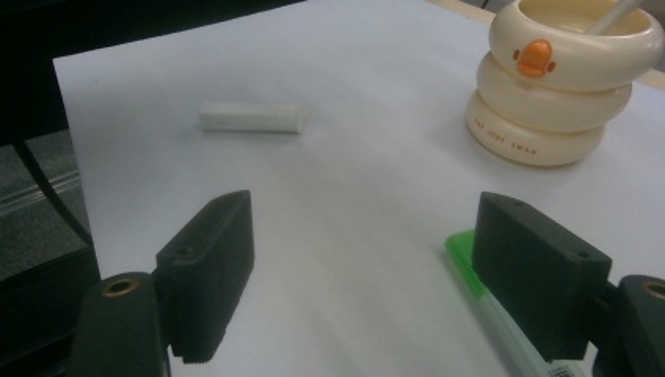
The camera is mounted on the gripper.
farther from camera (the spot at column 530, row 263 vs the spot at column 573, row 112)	the spot at column 573, row 112
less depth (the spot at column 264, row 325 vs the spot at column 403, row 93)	the spot at column 264, row 325
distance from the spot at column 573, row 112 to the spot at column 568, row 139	0.024 metres
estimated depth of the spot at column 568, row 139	0.241 metres
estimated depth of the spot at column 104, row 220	0.239 metres
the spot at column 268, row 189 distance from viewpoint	0.257 metres
